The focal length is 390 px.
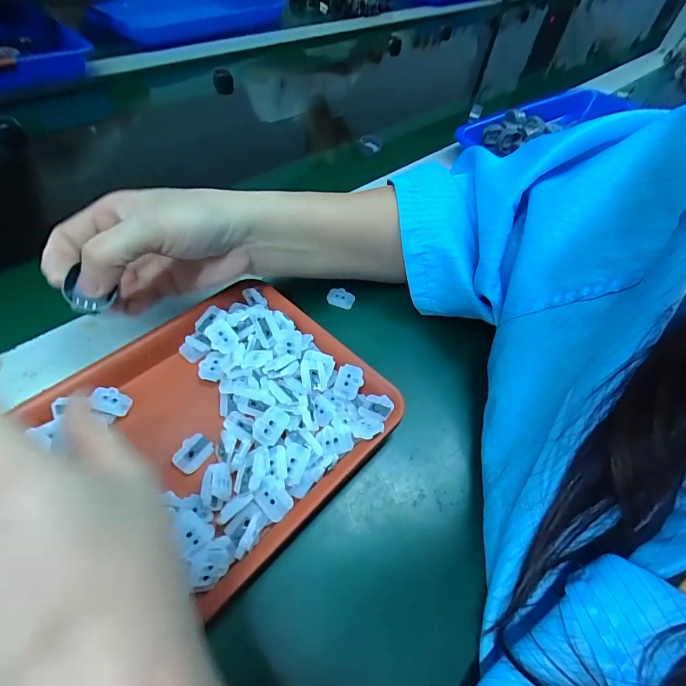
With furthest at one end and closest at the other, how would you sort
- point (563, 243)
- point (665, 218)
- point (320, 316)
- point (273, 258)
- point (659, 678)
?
1. point (320, 316)
2. point (273, 258)
3. point (563, 243)
4. point (665, 218)
5. point (659, 678)

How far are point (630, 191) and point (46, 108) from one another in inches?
31.90

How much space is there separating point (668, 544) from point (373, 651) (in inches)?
5.56

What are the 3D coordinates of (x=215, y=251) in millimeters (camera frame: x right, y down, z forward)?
(-77, -55, 236)

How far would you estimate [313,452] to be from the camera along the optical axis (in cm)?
22.7

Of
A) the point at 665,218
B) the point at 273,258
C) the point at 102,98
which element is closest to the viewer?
the point at 665,218

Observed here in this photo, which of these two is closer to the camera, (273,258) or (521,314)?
(521,314)

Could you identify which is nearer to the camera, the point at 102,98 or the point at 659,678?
the point at 659,678

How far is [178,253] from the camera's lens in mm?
225

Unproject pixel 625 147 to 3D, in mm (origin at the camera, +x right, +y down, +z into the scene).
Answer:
(162, -112, 223)

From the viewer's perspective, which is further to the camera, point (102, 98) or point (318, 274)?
point (102, 98)

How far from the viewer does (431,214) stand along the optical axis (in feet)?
0.896

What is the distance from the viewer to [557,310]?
0.721ft

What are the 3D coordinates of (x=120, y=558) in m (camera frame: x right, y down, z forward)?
(-0.068, 0.066, 0.120)

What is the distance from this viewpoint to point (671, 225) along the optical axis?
0.187m

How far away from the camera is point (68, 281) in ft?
0.681

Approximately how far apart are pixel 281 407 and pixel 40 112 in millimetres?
715

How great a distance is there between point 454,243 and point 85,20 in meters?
0.887

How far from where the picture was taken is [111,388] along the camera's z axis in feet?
0.787

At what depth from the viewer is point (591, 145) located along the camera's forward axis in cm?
24.4

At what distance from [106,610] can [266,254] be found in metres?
0.199

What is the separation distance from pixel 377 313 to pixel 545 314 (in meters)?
0.130

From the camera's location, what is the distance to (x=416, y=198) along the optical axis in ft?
0.916
